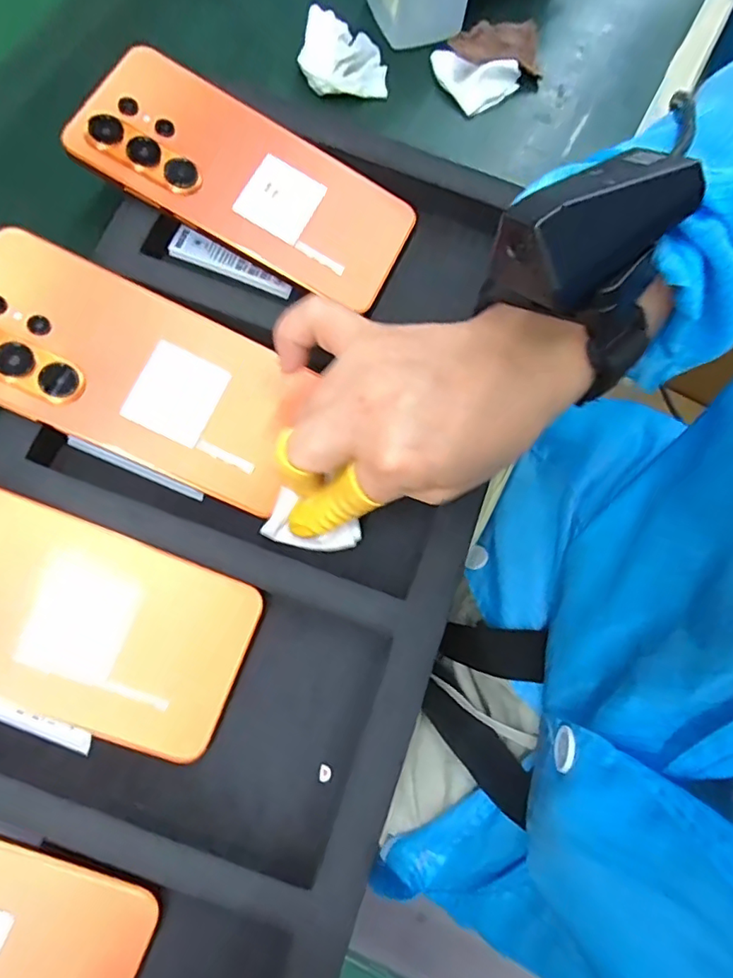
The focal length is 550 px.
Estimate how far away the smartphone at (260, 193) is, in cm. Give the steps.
Edge pixels: (91, 92), (390, 272)
Actual span across the view ≈ 18.2 cm
Apparent span = sqrt((390 - 91)^2 + (272 - 92)^2) = 349 px
Distance = focal length * actual span / apparent span = 550 * 18.2 / 349 = 28.7 cm
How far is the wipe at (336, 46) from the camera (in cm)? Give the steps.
Edge pixels: (318, 5), (318, 95)
Actual span across the view ≈ 5.7 cm
Apparent span = 95 - 5 = 90 px
Distance = focal length * actual span / apparent span = 550 * 5.7 / 90 = 34.8 cm
